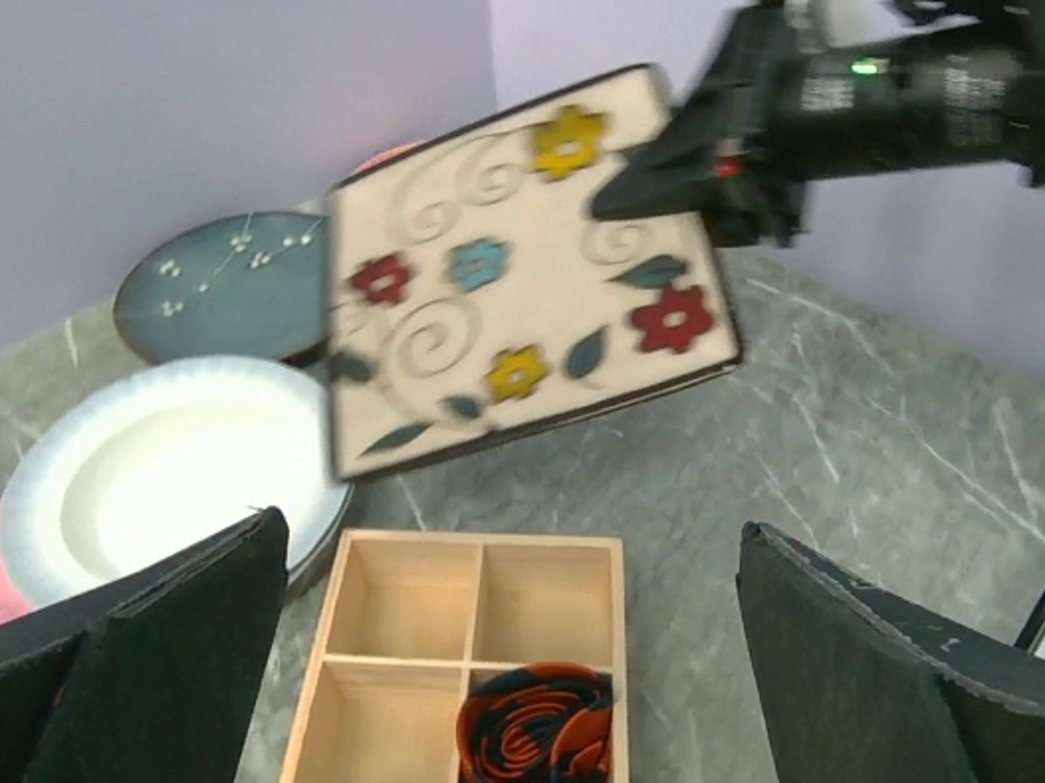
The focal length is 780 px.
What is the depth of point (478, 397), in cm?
38.4
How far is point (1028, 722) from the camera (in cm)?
6.0
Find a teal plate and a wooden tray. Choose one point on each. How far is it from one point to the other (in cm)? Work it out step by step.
Teal plate: at (234, 288), depth ~ 66.4 cm
Wooden tray: at (429, 615), depth ~ 46.3 cm
Gap across the image ~ 30.7 cm
Depth gap = 66.4 - 46.3 = 20.1 cm
Total distance = sqrt(gap across the image**2 + depth gap**2) = sqrt(30.7**2 + 20.1**2) = 36.7 cm
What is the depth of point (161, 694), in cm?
10.1
